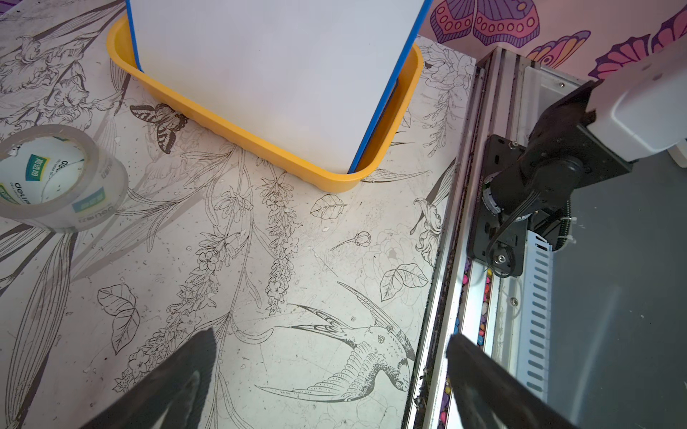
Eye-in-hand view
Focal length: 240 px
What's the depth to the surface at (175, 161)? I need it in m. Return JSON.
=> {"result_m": 0.317}
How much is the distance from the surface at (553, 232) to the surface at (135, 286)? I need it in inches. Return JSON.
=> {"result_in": 21.2}
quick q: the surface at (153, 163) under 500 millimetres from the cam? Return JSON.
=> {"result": true}
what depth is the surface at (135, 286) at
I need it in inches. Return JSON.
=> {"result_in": 10.4}
